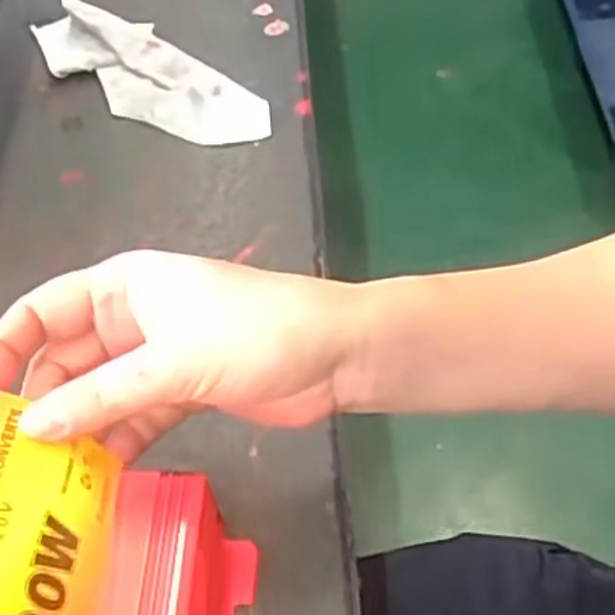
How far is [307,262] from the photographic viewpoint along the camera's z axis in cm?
46.9

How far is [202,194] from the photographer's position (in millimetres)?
489

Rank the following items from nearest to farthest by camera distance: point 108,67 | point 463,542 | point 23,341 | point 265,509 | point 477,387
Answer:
1. point 23,341
2. point 477,387
3. point 265,509
4. point 108,67
5. point 463,542

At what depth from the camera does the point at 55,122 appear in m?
0.526

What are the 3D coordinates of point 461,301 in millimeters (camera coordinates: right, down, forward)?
(58, -2, 331)

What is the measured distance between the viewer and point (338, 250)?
1.392 m

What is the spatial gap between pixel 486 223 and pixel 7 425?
1200 mm

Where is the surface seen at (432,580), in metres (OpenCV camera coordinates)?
(0.080, 0.178, 0.572)

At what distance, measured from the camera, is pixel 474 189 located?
55.59 inches

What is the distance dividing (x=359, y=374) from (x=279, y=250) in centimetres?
16.7

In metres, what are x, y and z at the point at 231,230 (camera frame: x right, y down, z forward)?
(-0.042, -0.043, 0.473)

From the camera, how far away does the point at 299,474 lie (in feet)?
1.283

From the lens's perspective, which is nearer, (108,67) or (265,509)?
(265,509)

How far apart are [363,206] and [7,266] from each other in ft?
3.297

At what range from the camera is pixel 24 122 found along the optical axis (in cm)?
52.7

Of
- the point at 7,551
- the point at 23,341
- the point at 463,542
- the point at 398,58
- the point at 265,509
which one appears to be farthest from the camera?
the point at 398,58

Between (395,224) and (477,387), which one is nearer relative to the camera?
(477,387)

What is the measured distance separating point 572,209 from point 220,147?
1.004m

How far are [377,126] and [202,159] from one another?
1097 millimetres

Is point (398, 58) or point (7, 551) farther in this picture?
point (398, 58)

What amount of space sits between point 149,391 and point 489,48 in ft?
5.118

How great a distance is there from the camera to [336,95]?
1584mm

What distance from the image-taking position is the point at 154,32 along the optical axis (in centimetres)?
55.6
